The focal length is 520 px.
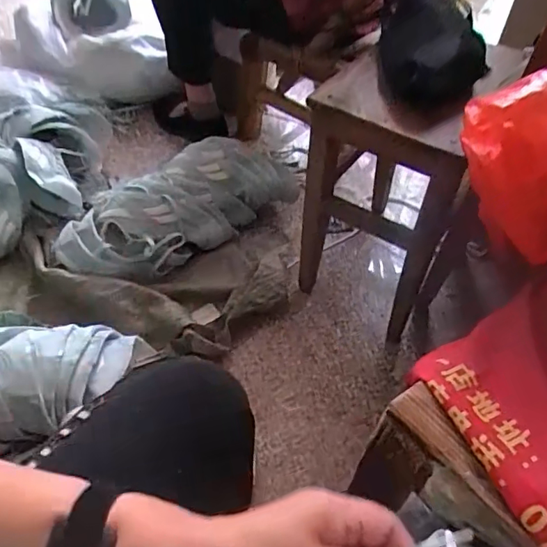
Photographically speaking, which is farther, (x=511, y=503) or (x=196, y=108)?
(x=196, y=108)

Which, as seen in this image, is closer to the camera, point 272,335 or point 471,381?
point 471,381

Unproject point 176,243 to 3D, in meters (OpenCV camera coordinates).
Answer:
(-0.188, -0.059, 1.009)

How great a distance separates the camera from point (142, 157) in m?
1.296

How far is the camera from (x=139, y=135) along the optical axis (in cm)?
143.2

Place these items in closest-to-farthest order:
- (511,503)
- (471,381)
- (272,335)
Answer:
(511,503), (471,381), (272,335)

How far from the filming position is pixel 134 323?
95.2 centimetres

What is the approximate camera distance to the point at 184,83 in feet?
4.369

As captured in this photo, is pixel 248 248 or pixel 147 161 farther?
pixel 147 161

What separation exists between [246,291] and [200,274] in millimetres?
105

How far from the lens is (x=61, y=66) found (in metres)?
1.482

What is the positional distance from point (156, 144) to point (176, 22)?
0.935ft

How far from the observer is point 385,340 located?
3.136ft

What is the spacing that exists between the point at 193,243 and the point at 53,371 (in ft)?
1.374

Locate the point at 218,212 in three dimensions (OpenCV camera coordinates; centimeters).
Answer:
(-11.2, -12.5, 106.7)

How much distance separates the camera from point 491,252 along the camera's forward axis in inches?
41.28

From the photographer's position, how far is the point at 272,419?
2.843 ft

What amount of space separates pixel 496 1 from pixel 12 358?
186.9 centimetres

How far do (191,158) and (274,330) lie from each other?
398 mm

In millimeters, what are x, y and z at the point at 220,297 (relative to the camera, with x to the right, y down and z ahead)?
(-101, 46, 1000)

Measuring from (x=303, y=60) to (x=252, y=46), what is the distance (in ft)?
0.471

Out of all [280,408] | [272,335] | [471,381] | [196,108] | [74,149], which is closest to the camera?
[471,381]

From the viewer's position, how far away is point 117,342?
2.675 ft
